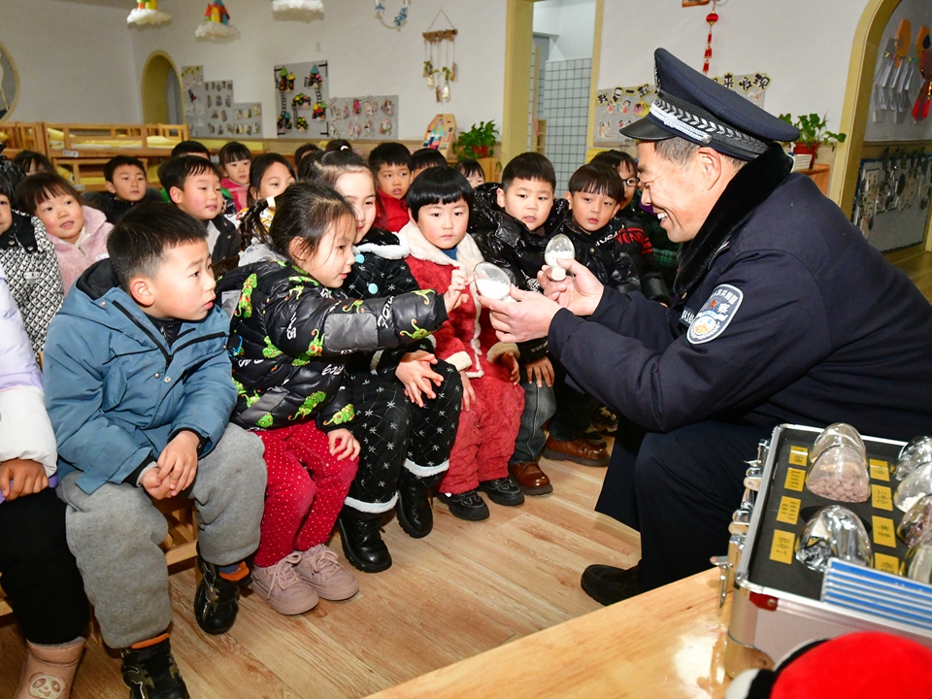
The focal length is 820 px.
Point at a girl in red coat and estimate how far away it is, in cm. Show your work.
Location: (466, 348)
Opposite edges: (435, 169), (487, 515)
Apparent size = √((487 − 435)² + (515 − 169)²) = 350 px
Physical size ≈ 91.3 cm
Depth = focal length × physical size ÷ apparent size = 820 × 91.3 ÷ 350 = 213.9 cm
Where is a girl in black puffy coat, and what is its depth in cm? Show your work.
Location: (309, 380)
Opposite edges: (295, 611), (316, 184)
Apparent size = √((316 − 295)² + (611 − 184)²) = 428 px
Physical size ≈ 86.0 cm
Depth = focal length × physical size ÷ apparent size = 820 × 86.0 ÷ 428 = 164.8 cm
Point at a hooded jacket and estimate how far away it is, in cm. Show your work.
Location: (129, 381)
Opposite edges: (71, 292), (199, 455)
Apparent size = √((199 − 71)² + (455 − 292)²) = 207 px
Physical size ≈ 36.8 cm
Depth = focal length × physical size ÷ apparent size = 820 × 36.8 ÷ 207 = 145.8 cm
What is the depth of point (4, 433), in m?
1.38
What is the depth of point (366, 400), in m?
1.81
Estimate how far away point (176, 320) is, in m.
1.56
